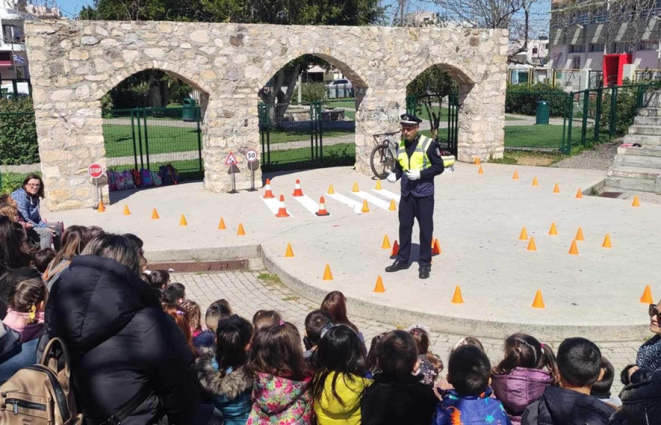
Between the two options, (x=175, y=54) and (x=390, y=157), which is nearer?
(x=175, y=54)

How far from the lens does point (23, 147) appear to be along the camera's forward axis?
62.6 ft

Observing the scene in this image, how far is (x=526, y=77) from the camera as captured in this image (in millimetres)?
45469

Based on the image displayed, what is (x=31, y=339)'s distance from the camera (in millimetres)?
4422

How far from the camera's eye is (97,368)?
10.5ft

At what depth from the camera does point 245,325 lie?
442 centimetres

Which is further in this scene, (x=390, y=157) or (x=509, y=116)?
(x=509, y=116)

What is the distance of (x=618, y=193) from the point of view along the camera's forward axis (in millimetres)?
13898

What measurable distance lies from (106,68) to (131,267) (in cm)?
944

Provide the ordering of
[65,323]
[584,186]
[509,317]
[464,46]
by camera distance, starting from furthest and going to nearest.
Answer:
[464,46] → [584,186] → [509,317] → [65,323]

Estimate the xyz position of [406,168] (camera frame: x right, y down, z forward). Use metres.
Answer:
(0.91, -0.53, 7.89)

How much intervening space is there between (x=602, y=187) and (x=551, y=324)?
28.7 ft

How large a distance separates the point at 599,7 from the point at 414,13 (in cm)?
1934

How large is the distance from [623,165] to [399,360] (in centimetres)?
1301

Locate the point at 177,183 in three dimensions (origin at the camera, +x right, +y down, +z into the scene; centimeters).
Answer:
(-346, -65, 1493)

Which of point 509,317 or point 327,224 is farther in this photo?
point 327,224

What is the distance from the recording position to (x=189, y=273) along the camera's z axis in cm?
925

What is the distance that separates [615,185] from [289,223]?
7.65 metres

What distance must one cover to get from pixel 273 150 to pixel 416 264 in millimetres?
12606

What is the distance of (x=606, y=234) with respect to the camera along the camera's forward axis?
9336 millimetres

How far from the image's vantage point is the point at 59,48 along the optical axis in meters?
11.6

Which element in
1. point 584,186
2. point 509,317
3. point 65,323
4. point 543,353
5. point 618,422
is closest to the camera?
point 618,422

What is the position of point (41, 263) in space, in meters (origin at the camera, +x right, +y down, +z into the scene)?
(-2.92, 0.52, 6.67)
